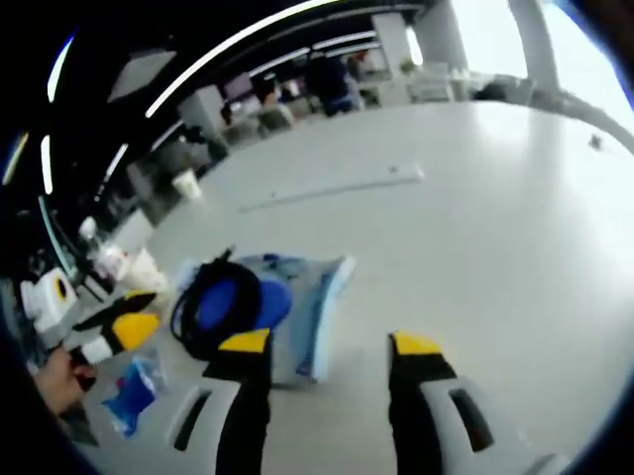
the packet at 297,307 range from camera: 16.4 cm.
pixel 221,164 z-depth: 81.0 cm.
pixel 171,169 z distance from camera: 360.2 cm.
more distant: pixel 457,83 or pixel 430,303: Pixel 457,83.
point-to-point distance pixel 274,134–the packet at 297,307: 241.0 cm.
